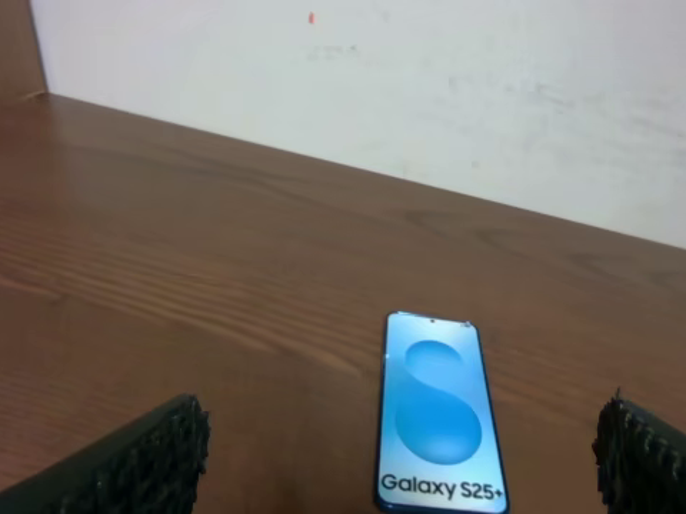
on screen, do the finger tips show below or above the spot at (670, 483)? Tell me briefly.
In the image, the finger tips are above the spot at (670, 483).
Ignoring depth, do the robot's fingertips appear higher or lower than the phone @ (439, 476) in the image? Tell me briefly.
The robot's fingertips are higher in the image.
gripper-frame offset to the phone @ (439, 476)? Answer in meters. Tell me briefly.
Go 0.019 m right, 0.154 m down and 0.110 m forward.
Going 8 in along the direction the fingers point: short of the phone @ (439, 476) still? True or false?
False
